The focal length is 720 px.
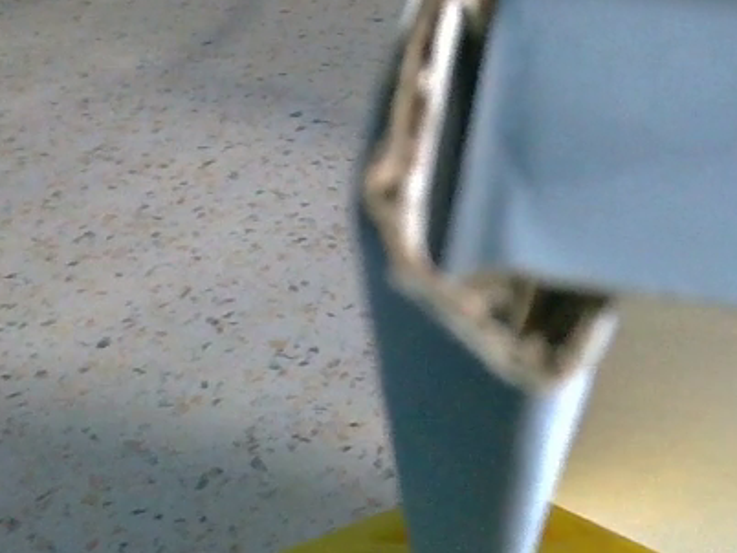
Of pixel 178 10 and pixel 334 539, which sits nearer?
pixel 334 539

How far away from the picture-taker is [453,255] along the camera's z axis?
0.04 meters

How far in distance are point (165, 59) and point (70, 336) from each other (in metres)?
0.14

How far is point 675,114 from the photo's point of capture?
0.04 m

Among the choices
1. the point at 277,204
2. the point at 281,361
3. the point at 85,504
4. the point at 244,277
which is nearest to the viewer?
the point at 85,504

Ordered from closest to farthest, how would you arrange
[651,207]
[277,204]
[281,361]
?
[651,207]
[281,361]
[277,204]

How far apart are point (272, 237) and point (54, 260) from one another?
2.41 inches

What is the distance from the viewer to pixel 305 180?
23.2 centimetres

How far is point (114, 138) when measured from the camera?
0.842 feet

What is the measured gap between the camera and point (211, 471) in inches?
6.35

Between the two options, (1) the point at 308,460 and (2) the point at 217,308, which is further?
(2) the point at 217,308

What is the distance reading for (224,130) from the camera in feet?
0.84

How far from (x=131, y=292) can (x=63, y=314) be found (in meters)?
0.02

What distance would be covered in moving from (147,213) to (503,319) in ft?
0.66

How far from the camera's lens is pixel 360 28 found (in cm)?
30.4

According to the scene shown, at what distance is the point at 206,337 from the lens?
0.620 feet

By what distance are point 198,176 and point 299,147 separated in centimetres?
3.4

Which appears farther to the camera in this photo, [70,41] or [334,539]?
[70,41]

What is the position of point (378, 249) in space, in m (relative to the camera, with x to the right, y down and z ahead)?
(0.001, -0.002, 0.041)

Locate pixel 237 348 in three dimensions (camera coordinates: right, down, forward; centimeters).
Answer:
(-3.3, 1.8, 18.6)

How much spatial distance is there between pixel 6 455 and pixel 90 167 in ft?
0.35

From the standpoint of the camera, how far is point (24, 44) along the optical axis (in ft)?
1.01

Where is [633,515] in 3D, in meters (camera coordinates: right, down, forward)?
(0.033, 0.030, 0.087)
